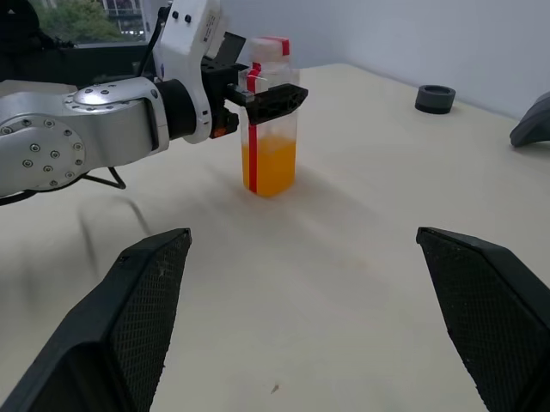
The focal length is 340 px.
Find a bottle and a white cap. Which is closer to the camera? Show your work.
Bottle: pixel (268, 143), depth ≈ 35.1 cm
White cap: pixel (266, 49), depth ≈ 29.1 cm
Depths: 29.1 < 35.1
Answer: white cap
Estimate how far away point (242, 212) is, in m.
0.367
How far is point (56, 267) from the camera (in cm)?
29.4
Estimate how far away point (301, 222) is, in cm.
35.6
